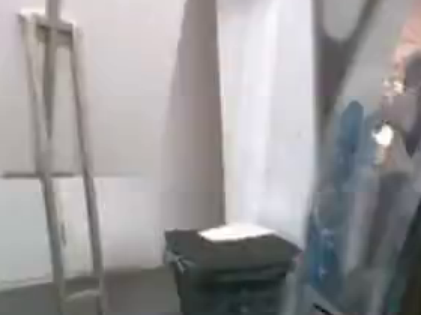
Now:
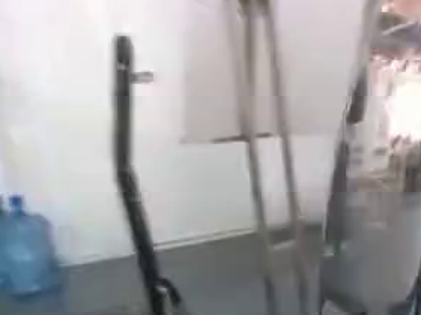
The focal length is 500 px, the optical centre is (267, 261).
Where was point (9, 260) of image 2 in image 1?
out of view
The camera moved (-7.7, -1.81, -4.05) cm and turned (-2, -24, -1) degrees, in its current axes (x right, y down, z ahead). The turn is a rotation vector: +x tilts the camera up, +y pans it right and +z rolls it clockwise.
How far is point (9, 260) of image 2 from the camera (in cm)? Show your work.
In image 1: out of view, so can't triangulate
Depth by eye ≈ 152.7 cm
